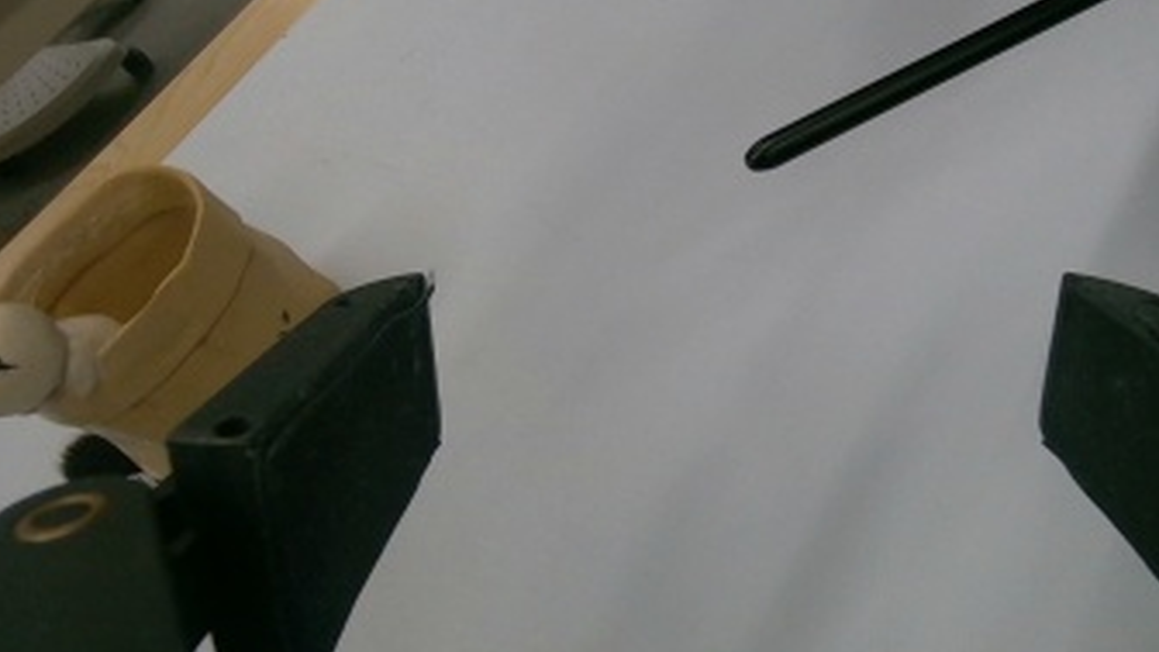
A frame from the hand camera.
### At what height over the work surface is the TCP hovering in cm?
10.3

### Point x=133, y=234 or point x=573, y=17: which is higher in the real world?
point x=133, y=234

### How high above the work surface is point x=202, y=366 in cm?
5.3

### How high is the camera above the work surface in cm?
20.3

